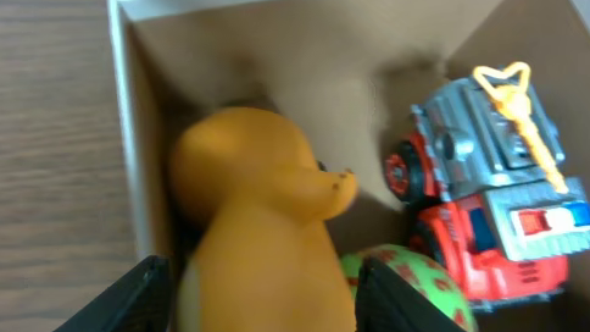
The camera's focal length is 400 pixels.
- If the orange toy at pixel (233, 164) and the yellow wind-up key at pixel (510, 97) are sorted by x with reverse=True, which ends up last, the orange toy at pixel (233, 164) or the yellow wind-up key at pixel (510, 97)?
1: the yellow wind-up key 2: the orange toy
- 2
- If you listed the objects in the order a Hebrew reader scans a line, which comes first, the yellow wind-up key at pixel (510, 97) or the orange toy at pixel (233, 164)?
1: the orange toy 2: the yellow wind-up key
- 2
